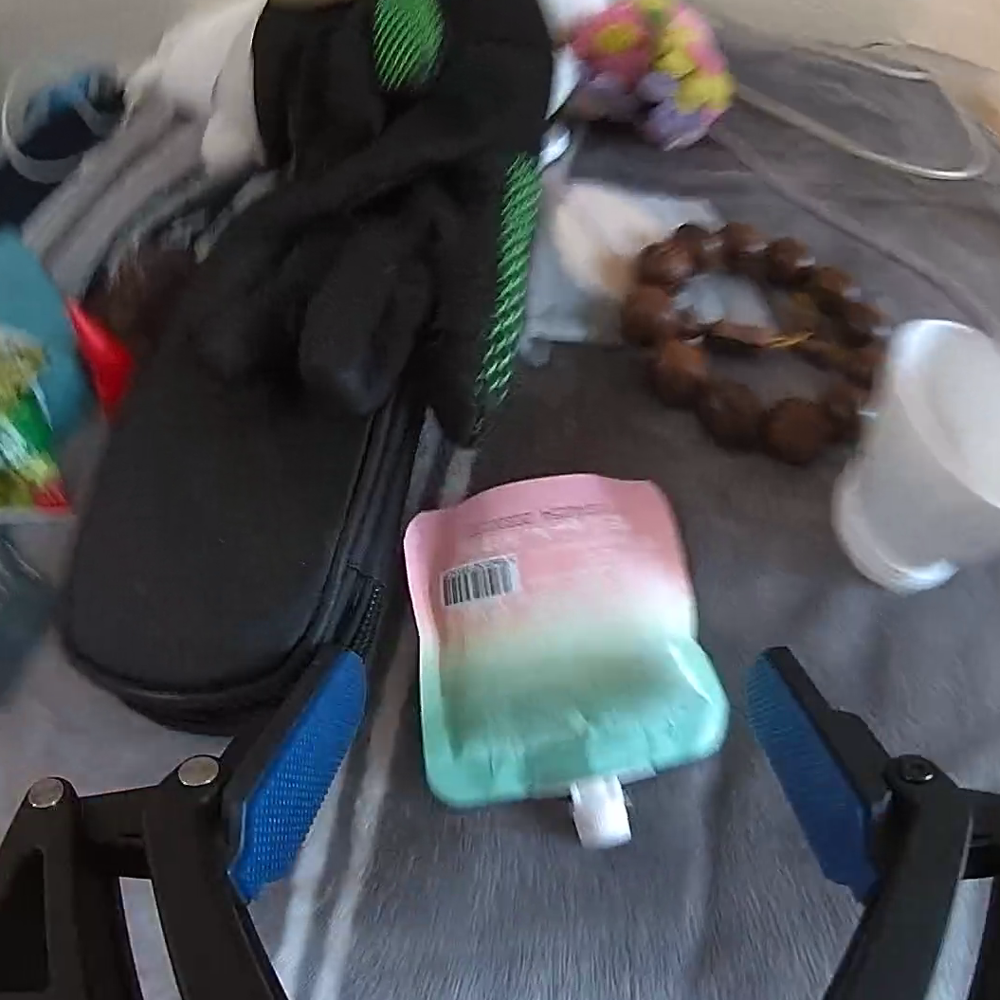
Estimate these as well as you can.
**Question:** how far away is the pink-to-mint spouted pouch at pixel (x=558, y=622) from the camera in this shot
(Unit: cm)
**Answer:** 12.2

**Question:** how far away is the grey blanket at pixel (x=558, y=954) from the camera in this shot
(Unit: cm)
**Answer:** 9.9

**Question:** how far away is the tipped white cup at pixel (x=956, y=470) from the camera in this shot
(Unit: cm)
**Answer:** 10.8

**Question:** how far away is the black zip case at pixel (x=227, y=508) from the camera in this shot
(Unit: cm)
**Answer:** 12.6

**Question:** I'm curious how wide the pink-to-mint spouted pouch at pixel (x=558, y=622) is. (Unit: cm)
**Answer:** 6.4

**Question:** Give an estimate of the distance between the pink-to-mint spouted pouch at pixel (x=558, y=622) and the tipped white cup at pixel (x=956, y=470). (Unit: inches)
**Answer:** 3.8

